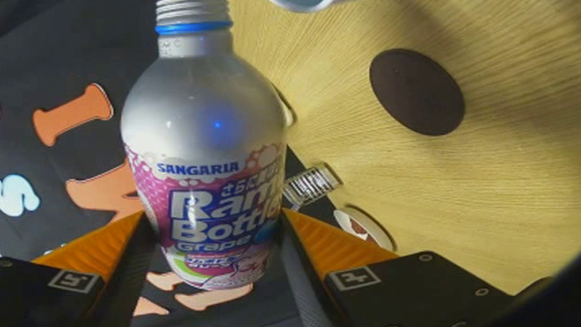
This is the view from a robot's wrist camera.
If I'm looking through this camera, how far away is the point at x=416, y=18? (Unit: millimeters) Looks like 133 millimeters.
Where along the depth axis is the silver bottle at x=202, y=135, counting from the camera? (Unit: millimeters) Roughly 82 millimeters.
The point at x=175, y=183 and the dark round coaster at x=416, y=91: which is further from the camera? The dark round coaster at x=416, y=91 is further.
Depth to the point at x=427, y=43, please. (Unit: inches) Roughly 5.6 inches.
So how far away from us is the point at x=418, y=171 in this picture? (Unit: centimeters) 23.4 centimeters, roughly.
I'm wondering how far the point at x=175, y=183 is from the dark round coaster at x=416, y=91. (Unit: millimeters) About 158 millimeters, straight-line.
